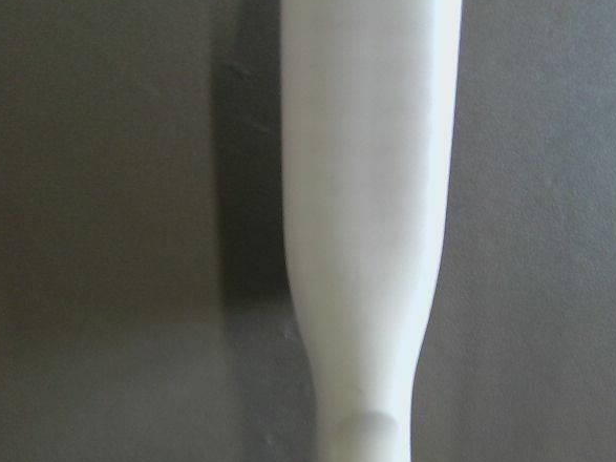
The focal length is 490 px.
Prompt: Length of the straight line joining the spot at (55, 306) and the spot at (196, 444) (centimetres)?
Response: 7

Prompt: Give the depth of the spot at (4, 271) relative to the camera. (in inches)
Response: 7

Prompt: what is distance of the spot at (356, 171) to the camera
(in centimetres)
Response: 12

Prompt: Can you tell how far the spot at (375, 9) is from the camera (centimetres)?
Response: 12

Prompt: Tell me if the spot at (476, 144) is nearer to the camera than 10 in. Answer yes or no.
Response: Yes.

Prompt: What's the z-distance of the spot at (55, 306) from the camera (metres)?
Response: 0.17

